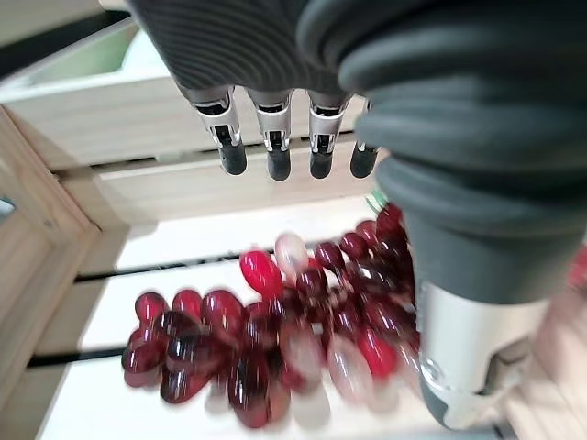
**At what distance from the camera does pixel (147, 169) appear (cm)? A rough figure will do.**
Approximately 29 centimeters.

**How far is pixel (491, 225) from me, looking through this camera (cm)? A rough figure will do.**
It's about 5 centimeters away.

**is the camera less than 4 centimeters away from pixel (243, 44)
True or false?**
False.

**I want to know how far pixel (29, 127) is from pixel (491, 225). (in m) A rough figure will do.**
0.33 meters

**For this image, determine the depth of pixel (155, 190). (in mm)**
It's 307 millimeters away.

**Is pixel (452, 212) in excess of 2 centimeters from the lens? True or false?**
True.

